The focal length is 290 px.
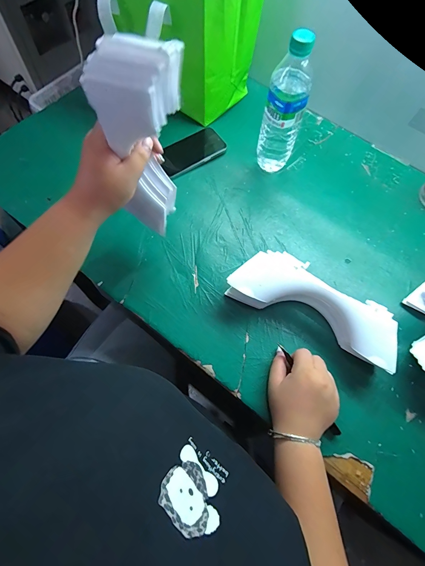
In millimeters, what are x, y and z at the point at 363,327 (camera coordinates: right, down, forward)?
(218, 65, 422)

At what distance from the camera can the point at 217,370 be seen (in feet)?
1.461

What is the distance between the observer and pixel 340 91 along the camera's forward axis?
63.7 cm

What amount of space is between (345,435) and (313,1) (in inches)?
30.93

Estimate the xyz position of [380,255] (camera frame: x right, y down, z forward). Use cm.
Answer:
(30.8, -5.0, 53.5)

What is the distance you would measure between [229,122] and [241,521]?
2.253ft

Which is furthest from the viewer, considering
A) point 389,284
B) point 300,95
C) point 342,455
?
point 389,284

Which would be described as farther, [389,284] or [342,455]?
[389,284]

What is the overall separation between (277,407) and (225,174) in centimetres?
43.7

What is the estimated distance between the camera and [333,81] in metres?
0.635

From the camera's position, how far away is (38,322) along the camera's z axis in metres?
0.371

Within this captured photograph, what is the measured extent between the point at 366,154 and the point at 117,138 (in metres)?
0.552

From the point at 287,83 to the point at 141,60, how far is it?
0.345 meters

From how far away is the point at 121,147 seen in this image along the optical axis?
31.3cm

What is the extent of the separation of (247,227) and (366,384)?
0.325 metres

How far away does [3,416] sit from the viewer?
0.190 m

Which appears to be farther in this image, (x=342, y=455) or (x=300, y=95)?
(x=300, y=95)

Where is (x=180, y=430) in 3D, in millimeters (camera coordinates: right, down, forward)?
(-29, 132, 262)

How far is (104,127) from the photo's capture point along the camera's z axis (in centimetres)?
29.3

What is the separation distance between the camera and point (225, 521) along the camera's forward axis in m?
0.223

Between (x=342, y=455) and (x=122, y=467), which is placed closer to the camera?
(x=122, y=467)

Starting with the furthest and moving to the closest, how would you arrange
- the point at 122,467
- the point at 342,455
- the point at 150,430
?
the point at 342,455 → the point at 150,430 → the point at 122,467

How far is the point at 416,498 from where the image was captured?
399 millimetres
